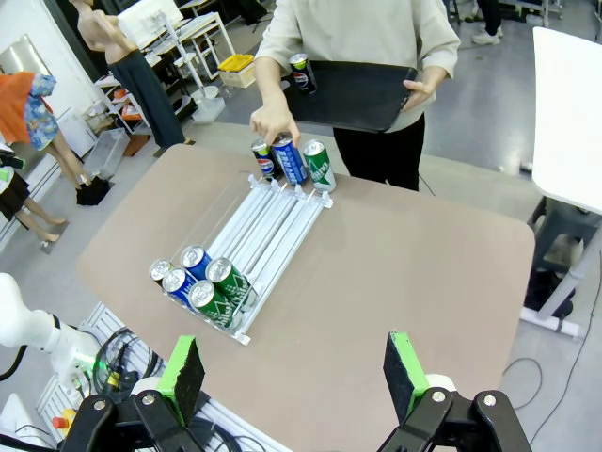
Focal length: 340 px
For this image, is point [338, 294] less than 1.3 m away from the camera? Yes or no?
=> Yes.
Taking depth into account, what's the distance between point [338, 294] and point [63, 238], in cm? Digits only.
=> 314.6
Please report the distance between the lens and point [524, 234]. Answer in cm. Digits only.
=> 60.8
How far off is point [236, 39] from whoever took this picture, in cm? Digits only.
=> 417.6
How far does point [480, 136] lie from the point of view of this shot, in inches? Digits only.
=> 79.8
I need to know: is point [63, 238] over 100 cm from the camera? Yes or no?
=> Yes.
